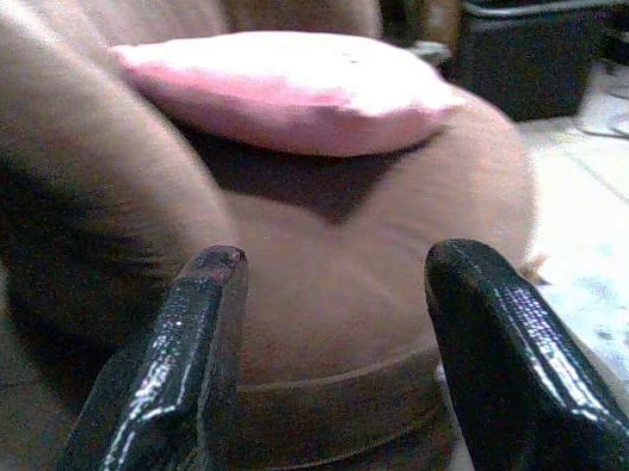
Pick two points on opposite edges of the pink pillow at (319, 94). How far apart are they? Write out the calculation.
Actual span: about 42.0 cm
Opposite edges: (133, 85), (456, 101)
Span in the image = sqrt((456 - 133)^2 + (101 - 85)^2) = 323 px
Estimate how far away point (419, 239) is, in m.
0.508
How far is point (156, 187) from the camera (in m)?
0.358
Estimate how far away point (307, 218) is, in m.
0.546
